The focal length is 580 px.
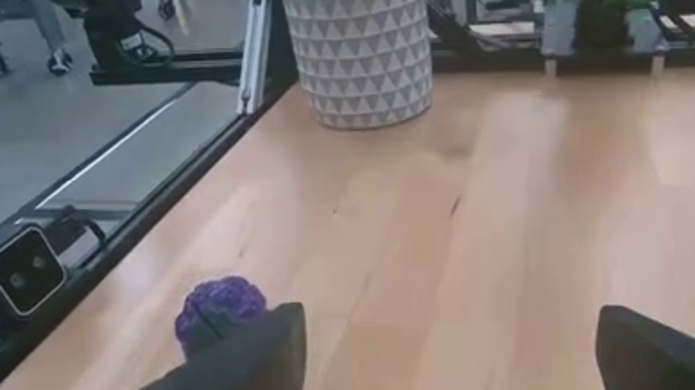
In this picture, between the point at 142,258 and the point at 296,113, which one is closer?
the point at 142,258

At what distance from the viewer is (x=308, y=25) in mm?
526

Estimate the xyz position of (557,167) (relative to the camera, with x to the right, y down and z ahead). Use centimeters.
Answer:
(16.6, -2.2, 44.6)

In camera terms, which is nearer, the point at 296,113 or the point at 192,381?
the point at 192,381

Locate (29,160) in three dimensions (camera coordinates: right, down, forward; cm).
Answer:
(-149.0, -15.8, 289.7)

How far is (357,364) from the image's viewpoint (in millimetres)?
302

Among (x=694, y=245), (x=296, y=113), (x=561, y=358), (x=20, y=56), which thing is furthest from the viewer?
(x=20, y=56)

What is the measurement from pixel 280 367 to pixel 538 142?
0.444 meters

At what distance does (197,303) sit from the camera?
0.960 ft

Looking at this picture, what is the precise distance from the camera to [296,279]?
37.5 centimetres

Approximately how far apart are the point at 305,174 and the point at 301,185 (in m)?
0.018

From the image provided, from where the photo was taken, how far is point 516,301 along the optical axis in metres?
0.323

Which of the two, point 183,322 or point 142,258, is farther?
point 142,258

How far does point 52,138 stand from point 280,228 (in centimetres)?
305.4

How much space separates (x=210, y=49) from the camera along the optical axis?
802 millimetres

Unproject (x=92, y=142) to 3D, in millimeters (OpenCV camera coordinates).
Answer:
(-1237, -252, 2986)

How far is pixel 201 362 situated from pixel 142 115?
131.79 inches

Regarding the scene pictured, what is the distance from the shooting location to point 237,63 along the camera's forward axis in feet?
2.454

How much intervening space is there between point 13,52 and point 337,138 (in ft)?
16.547

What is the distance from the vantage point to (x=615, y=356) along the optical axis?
0.321 ft

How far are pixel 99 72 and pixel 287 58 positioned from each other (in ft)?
0.887

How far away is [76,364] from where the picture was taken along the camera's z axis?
1.113ft

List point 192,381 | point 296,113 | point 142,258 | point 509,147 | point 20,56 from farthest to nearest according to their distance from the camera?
point 20,56 > point 296,113 > point 509,147 > point 142,258 > point 192,381
